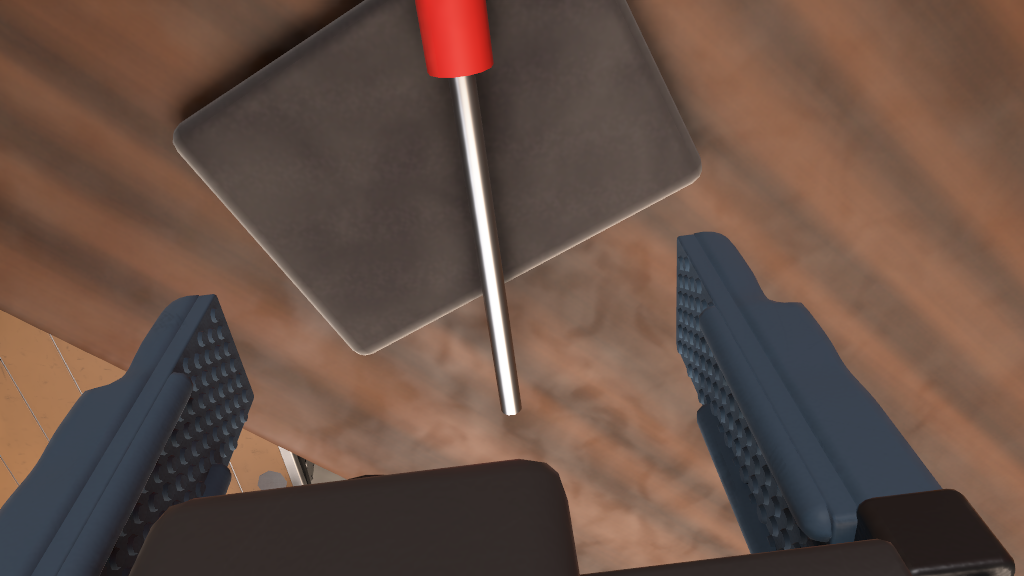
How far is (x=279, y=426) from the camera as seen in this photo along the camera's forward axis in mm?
380

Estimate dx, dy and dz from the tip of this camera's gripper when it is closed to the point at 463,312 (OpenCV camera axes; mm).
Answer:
(-11, 5, 192)

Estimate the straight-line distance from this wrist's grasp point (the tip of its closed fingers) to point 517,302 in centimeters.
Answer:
19.2

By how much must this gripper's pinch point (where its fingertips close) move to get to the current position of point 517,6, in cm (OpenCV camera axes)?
(1.4, -10.9, 10.7)

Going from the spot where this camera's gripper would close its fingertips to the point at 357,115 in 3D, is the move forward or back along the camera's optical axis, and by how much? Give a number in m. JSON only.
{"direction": "forward", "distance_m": 0.125}

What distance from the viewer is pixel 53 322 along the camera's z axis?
341 mm

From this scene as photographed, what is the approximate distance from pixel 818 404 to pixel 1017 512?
0.45m

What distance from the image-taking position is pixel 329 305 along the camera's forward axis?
0.33 metres

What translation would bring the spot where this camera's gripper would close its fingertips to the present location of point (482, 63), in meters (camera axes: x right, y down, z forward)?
(0.002, -0.085, 0.097)

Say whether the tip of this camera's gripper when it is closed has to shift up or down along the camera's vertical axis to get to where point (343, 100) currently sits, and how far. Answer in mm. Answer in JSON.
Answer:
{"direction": "up", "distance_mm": 78}

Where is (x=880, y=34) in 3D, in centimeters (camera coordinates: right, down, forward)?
(14.7, -10.1, 29.3)

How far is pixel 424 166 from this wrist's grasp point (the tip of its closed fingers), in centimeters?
14.9

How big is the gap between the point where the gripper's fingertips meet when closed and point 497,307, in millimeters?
153

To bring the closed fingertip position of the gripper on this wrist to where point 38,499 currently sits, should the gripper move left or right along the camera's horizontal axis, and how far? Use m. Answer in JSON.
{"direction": "left", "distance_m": 0.054}

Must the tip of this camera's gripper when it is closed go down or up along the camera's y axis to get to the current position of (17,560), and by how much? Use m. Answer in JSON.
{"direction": "down", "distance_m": 0.028}

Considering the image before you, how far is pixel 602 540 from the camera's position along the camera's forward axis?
0.44 metres

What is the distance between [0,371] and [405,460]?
3.359ft

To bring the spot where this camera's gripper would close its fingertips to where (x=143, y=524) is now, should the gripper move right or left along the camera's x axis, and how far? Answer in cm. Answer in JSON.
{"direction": "left", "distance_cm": 4.5}

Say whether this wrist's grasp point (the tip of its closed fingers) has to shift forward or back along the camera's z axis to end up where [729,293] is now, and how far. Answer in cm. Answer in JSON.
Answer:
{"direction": "back", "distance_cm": 2.9}

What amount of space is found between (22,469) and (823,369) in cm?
143.9
